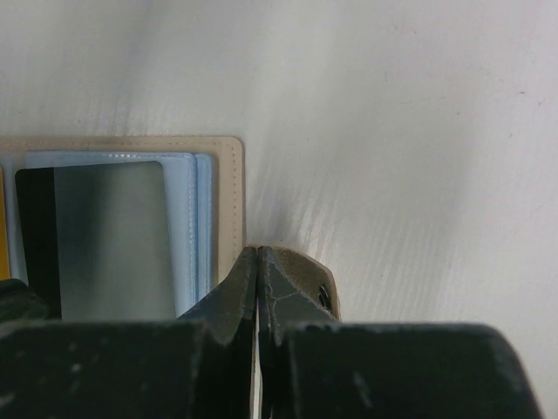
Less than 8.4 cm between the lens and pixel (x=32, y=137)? Nope
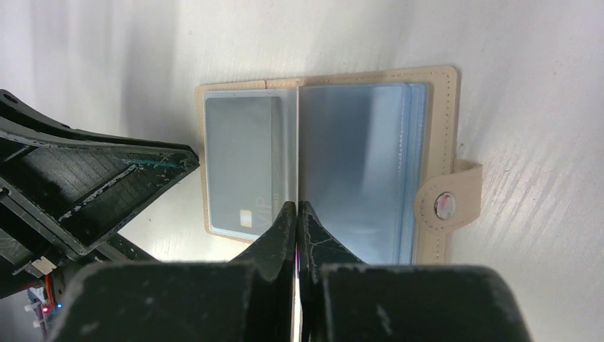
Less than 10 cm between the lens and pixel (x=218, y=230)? Nope
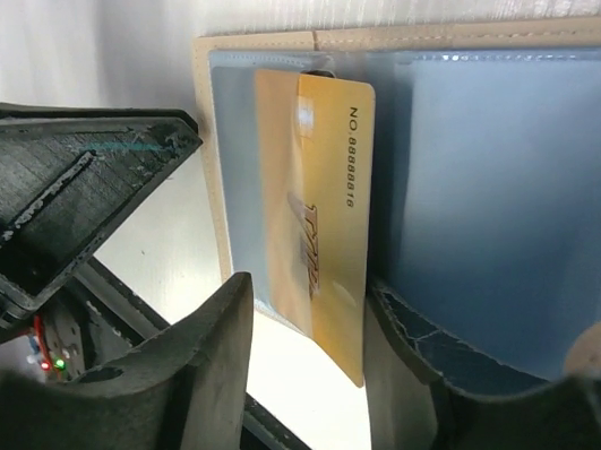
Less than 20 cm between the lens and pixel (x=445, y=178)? Yep
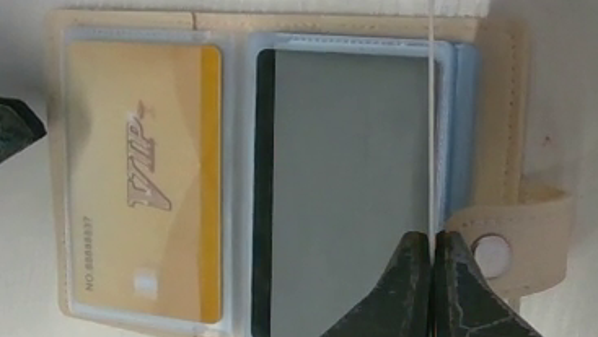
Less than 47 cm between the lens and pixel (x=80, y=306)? Yep
